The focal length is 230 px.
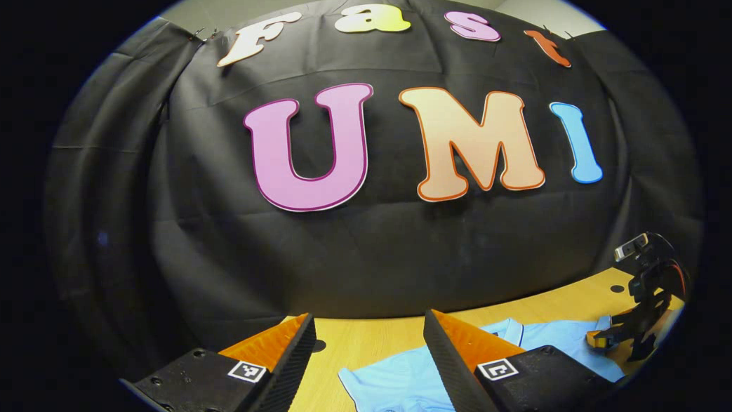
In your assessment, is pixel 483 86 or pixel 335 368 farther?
pixel 483 86

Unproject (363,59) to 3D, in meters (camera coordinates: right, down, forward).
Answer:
(-0.010, -0.437, 0.469)

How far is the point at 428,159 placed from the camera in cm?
43.3

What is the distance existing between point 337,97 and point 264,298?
22.32 inches

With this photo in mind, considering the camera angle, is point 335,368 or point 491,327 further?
point 491,327

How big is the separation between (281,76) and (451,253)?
66.2 centimetres

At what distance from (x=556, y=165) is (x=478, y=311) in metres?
0.459

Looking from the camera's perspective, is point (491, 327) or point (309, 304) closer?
point (491, 327)

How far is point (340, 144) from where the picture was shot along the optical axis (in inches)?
17.26

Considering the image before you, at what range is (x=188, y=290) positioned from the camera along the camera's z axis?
0.464 metres

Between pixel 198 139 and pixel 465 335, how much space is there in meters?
0.720

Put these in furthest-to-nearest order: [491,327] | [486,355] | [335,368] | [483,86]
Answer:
1. [483,86]
2. [491,327]
3. [335,368]
4. [486,355]

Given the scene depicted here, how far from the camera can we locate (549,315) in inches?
12.52

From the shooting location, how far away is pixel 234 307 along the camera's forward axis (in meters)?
0.471

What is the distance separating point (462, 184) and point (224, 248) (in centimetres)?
57.4

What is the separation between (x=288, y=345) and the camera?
3.59 inches

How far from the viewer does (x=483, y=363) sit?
0.064 m

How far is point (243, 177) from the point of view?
46.1 cm

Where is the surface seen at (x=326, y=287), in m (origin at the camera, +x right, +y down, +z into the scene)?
(-0.089, 0.206, 0.467)

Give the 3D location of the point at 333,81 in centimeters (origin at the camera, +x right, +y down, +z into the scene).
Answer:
(-8.0, -34.0, 46.0)

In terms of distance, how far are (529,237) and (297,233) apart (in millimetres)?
520

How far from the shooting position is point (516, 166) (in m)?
0.417

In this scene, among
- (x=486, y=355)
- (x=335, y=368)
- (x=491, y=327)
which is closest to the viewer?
(x=486, y=355)
